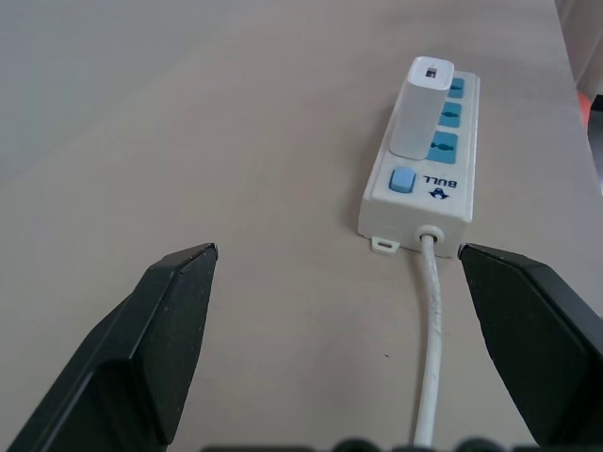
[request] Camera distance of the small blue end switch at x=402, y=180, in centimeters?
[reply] 19.7
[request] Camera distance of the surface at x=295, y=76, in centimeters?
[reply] 33.9
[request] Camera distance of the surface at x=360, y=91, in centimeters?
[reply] 32.3
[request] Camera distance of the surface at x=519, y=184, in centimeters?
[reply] 25.1
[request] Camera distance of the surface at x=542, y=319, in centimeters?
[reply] 6.8
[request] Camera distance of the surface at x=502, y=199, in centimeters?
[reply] 24.1
